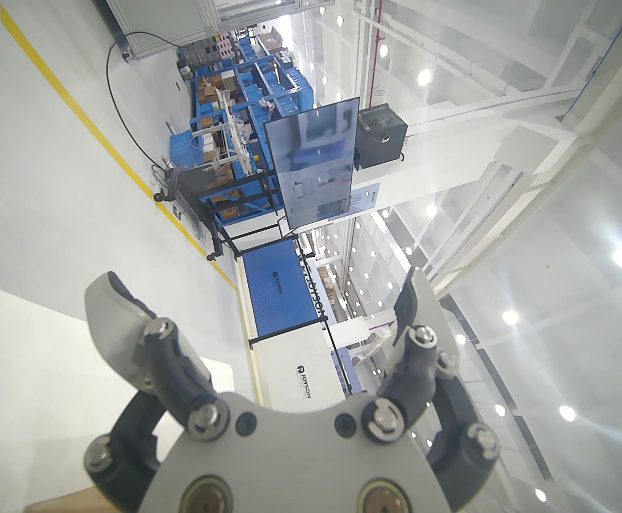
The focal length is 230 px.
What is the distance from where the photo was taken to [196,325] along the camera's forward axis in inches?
76.74

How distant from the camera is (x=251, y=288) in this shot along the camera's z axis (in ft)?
11.813

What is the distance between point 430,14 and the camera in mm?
3033

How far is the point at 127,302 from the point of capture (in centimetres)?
8.3

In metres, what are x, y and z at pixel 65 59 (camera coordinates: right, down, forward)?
(-1.494, -1.303, 1.302)

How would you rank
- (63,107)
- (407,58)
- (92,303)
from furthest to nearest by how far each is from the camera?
(407,58) → (63,107) → (92,303)

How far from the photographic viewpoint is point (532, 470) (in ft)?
12.410

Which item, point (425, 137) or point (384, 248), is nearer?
point (425, 137)

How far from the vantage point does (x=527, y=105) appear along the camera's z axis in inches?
96.91

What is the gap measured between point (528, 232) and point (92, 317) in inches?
223.38

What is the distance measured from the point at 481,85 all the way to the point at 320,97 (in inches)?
163.10

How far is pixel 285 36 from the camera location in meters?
5.861

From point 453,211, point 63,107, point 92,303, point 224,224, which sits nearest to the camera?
point 92,303

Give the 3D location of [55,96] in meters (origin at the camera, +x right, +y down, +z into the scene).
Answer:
(-1.328, -0.903, 1.133)

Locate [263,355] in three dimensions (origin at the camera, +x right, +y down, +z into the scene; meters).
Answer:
(-0.454, 1.275, 3.128)

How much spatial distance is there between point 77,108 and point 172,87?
3098mm

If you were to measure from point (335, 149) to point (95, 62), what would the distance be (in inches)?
81.82

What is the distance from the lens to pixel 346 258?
24.537 feet

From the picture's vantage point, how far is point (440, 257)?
17.209 feet

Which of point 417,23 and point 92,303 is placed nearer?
point 92,303

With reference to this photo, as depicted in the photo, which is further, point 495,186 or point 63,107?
point 495,186

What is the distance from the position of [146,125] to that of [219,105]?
8.920ft

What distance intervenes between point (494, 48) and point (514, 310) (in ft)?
14.411
